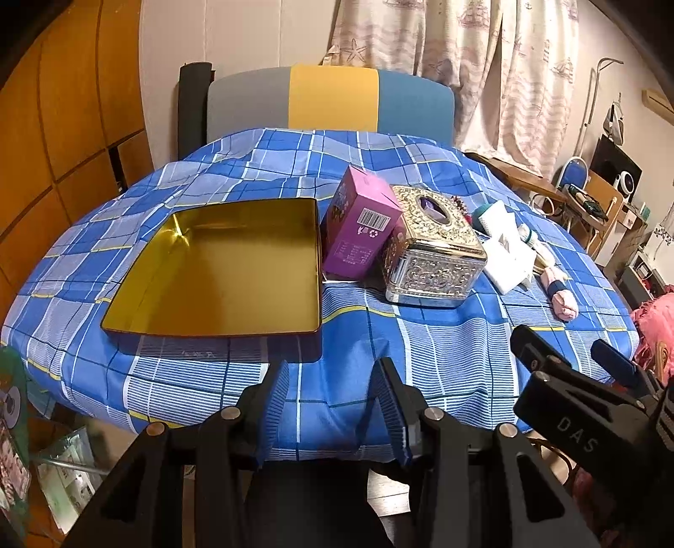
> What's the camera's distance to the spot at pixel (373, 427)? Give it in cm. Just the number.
22.5
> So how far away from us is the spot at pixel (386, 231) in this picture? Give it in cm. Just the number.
29.6
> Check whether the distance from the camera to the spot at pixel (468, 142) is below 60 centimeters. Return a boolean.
false
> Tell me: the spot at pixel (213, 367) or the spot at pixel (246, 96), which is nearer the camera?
spot at pixel (213, 367)
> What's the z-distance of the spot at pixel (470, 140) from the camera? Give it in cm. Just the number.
106.8
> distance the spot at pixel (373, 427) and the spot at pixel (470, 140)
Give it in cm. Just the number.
146.1
